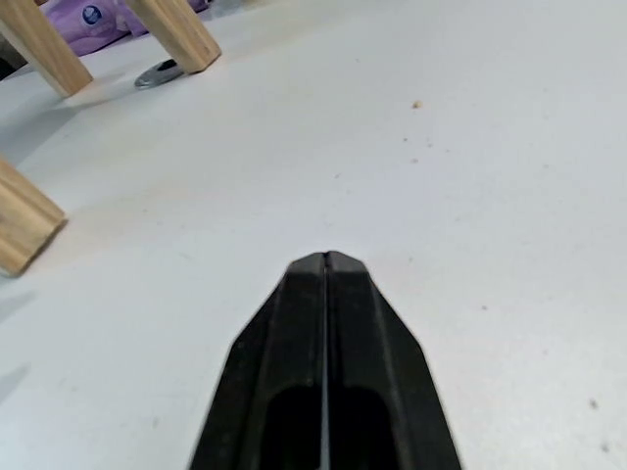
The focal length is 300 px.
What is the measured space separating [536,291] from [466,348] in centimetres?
2.6

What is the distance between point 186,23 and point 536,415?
0.320m

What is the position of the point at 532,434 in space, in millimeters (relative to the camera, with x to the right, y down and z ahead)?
(47, 40, 64)

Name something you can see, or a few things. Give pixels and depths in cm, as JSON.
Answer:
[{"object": "stool legs", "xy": [183, 34], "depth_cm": 23.9}, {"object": "small metal washer", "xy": [157, 74], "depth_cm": 26.8}]

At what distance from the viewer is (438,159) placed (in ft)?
0.398

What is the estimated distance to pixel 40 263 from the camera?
0.145 metres

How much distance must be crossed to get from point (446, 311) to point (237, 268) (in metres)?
0.073

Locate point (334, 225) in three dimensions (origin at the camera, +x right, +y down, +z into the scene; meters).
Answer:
(0.007, -0.009, 0.113)

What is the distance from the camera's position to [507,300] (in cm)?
8.3

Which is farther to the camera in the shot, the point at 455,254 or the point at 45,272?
the point at 45,272

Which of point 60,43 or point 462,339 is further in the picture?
point 60,43

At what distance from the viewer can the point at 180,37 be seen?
23.8 centimetres

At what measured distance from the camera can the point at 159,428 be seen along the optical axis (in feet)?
0.275

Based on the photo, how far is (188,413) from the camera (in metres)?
0.083

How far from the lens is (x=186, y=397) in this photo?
87mm

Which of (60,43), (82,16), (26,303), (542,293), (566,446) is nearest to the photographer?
(566,446)

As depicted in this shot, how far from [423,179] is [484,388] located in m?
0.076

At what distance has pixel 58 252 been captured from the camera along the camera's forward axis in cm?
14.6
